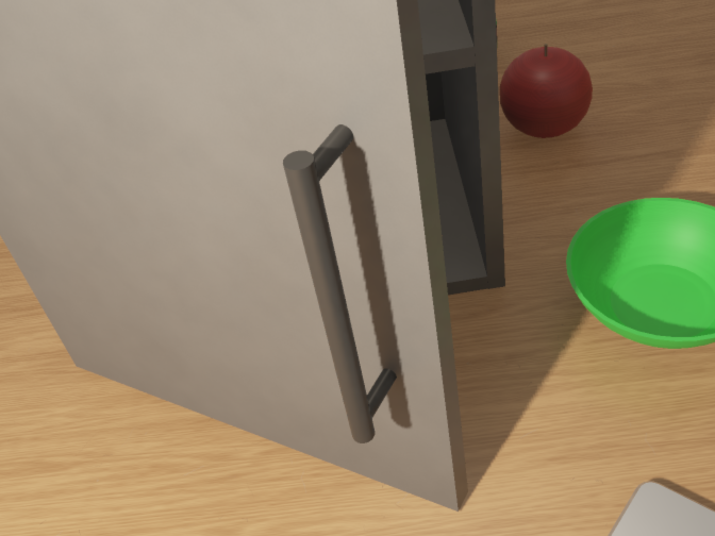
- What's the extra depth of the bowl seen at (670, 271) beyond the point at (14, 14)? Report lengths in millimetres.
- roughly 221 mm
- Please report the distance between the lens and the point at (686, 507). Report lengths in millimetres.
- roughly 470 mm
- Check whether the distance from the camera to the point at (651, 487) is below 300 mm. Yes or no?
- no
